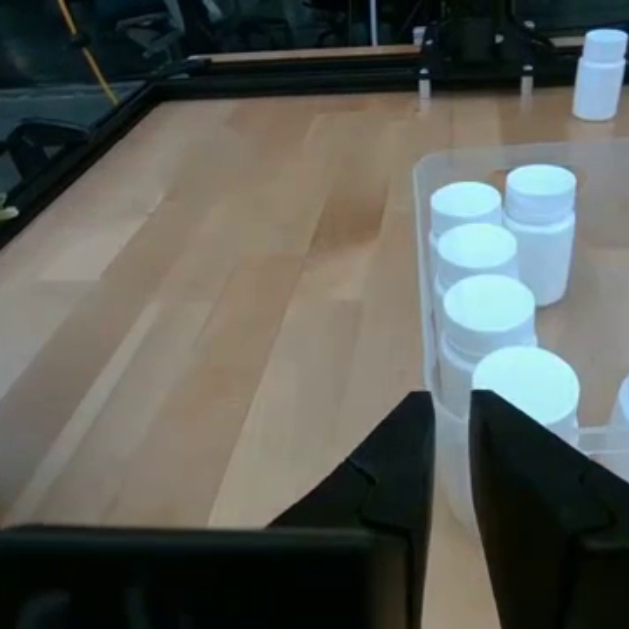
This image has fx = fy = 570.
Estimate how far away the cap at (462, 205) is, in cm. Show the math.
Actual span ≈ 3.6 cm
Edge pixels: (432, 211), (501, 198)
Span in the image = √((501 − 432)² + (211 − 198)²) = 70 px
Depth = focal length × actual span ÷ span in the image = 570 × 3.6 ÷ 70 = 29.3 cm
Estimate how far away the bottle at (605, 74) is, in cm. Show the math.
Actual span ≈ 4.0 cm
Edge pixels: (577, 71), (622, 77)
Span in the image = √((622 − 577)² + (77 − 71)²) = 45 px
Depth = focal length × actual span ÷ span in the image = 570 × 4.0 ÷ 45 = 50.7 cm
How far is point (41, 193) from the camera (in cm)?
47.7
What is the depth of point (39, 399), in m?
0.305
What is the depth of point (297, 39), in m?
3.111
